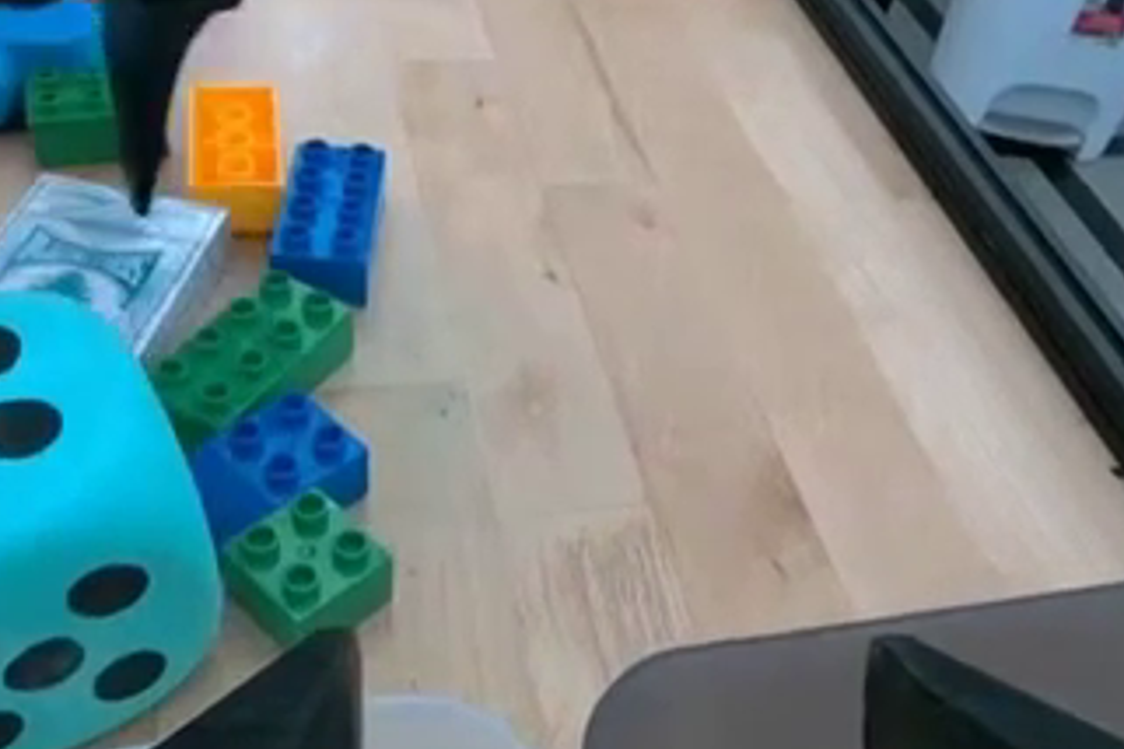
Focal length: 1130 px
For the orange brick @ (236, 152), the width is 3.4 centimetres.
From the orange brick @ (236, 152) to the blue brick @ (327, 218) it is 5.1 centimetres.
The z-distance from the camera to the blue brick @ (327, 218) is 37.4 centimetres.
